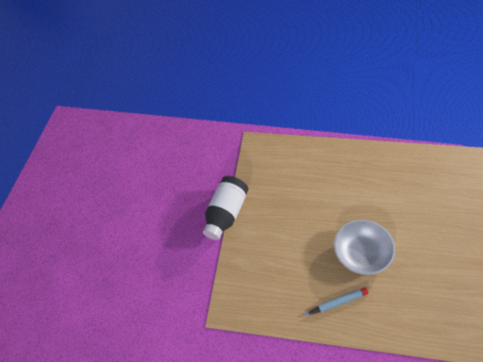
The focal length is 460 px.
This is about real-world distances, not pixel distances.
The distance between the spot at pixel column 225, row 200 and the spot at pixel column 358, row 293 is 26.3 centimeters.
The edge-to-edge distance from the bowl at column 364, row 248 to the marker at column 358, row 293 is 2.0 centimeters.
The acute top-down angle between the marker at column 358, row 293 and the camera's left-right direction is 20°.
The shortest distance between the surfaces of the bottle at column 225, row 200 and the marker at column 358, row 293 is 18.6 centimeters.
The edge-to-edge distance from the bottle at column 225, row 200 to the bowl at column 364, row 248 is 17.0 centimeters.
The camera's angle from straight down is 33°.
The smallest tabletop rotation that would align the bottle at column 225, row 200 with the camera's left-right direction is 68°.
